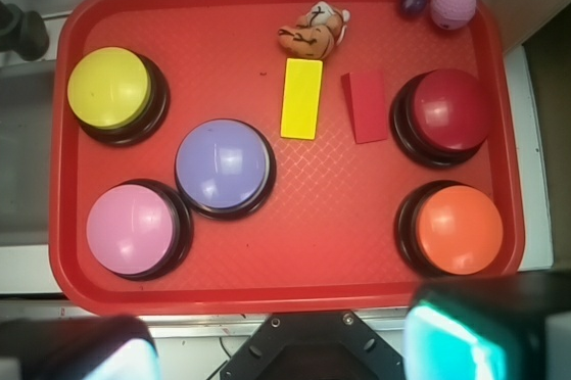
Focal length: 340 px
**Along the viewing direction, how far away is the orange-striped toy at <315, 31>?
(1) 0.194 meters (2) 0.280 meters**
2

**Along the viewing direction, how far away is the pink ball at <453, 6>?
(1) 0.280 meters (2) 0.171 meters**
1

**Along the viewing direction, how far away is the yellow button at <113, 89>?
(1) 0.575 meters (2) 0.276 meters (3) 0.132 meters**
2

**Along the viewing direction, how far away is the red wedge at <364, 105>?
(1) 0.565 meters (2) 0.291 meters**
2

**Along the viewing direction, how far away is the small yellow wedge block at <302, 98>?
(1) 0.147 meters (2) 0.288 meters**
2

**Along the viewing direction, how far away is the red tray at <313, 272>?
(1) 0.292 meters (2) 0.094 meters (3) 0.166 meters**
1

